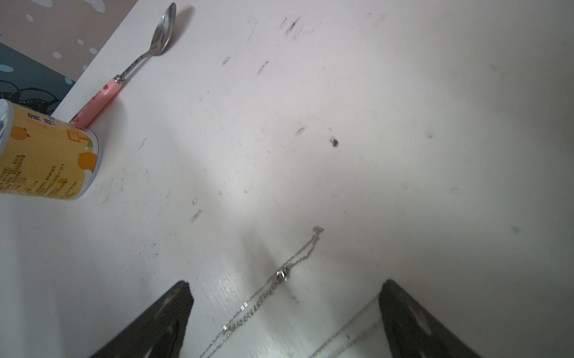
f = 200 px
lateral delta fingertips to the yellow fruit-printed can at column 46, row 158 Left: 20.8 cm
Distance the end effector must still advance to draw even with the yellow fruit-printed can at column 46, row 158? 9.8 cm
